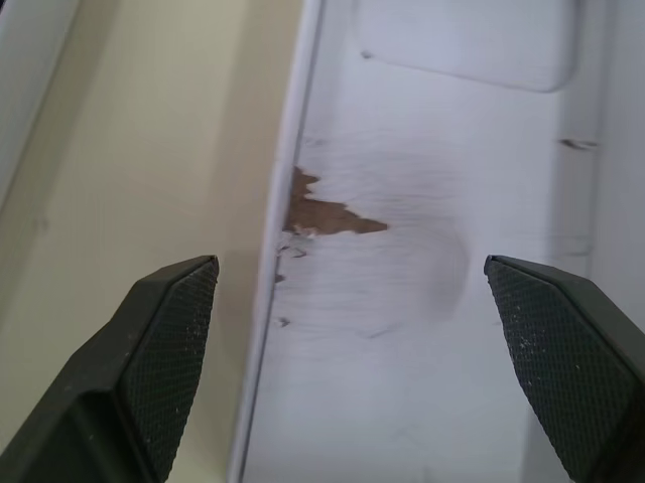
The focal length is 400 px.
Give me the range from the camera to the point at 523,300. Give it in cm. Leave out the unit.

8.6

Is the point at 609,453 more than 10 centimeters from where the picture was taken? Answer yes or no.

No.

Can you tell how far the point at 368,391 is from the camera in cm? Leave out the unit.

10.4

